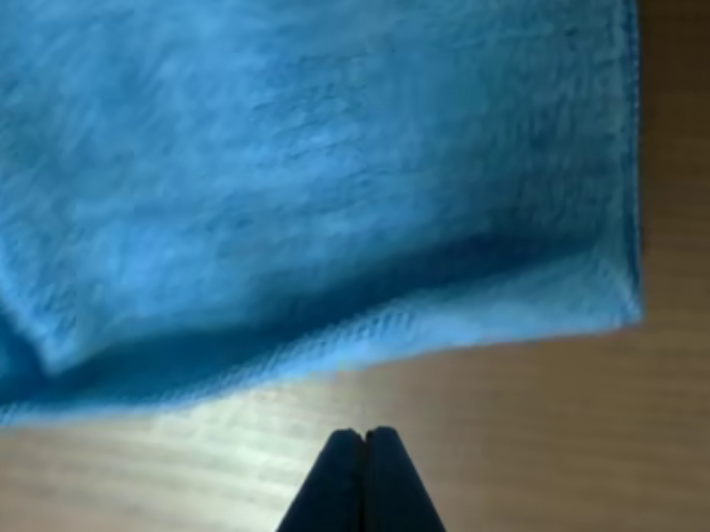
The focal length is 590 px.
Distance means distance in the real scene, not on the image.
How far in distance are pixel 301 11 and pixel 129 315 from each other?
0.084m

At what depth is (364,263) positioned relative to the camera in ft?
0.479

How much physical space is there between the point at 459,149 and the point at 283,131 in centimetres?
4.0

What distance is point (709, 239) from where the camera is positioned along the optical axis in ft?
0.456

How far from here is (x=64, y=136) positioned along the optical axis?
122 mm

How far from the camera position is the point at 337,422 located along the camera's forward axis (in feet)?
0.531

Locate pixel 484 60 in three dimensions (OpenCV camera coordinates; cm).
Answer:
(2.9, -4.6, 12.9)

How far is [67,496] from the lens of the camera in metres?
0.177

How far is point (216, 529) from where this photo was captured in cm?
17.5

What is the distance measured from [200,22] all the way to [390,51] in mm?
40

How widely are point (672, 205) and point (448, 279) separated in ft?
0.183

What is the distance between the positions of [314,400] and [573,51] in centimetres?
10.8

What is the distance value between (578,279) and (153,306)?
10.4cm

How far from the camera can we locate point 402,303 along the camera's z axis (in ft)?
0.472

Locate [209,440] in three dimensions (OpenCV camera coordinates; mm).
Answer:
(-41, 50, 168)

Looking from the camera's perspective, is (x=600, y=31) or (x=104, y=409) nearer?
(x=600, y=31)

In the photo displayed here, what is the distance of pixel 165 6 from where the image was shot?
112 millimetres

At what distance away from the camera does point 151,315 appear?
14.8cm

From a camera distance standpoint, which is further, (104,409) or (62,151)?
(104,409)

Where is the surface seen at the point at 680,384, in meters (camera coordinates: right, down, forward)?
(0.083, 0.030, 0.149)
